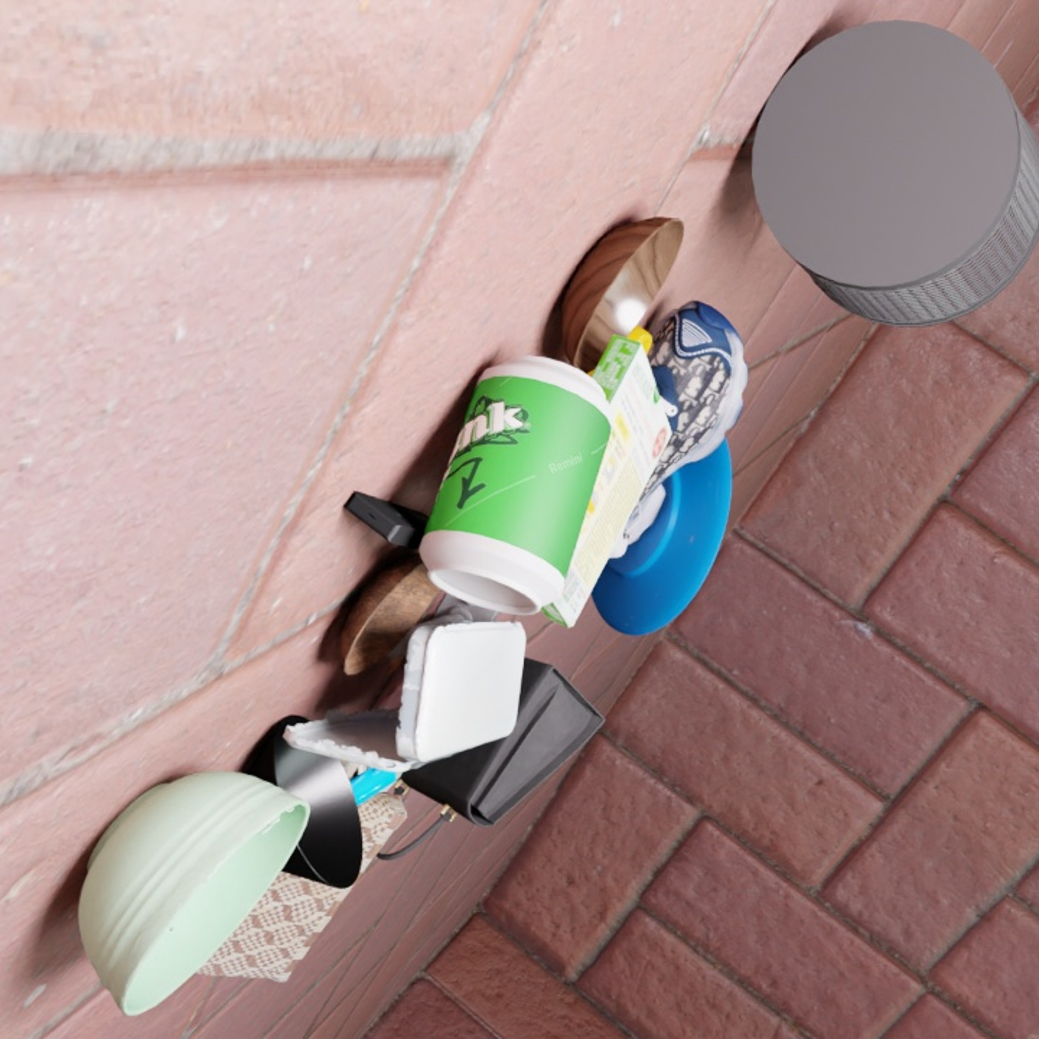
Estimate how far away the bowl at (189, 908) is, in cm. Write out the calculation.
Edge pixels: (302, 800), (120, 1010)
Physical size ≈ 16.2 cm
Apparent size = √((302 − 120)² + (1010 − 800)²) = 278 px
Focal length ≈ 1320 px
Depth = focal length × physical size / apparent size = 1320 × 16.2 / 278 = 76.9 cm
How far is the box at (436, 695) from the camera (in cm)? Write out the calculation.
Edge pixels: (285, 741), (524, 658)
Physical size ≈ 18.3 cm
Apparent size = √((524 − 285)² + (741 − 658)²) = 253 px
Depth = focal length × physical size / apparent size = 1320 × 18.3 / 253 = 95.5 cm
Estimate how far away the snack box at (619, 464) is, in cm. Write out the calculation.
Edge pixels: (634, 329), (573, 625)
Physical size ≈ 20.7 cm
Apparent size = √((634 − 573)² + (625 − 329)²) = 302 px
Depth = focal length × physical size / apparent size = 1320 × 20.7 / 302 = 90.5 cm
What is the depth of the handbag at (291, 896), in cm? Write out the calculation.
Edge pixels: (397, 791), (240, 978)
Physical size ≈ 19.0 cm
Apparent size = √((397 − 240)² + (978 − 791)²) = 244 px
Depth = focal length × physical size / apparent size = 1320 × 19.0 / 244 = 102.8 cm
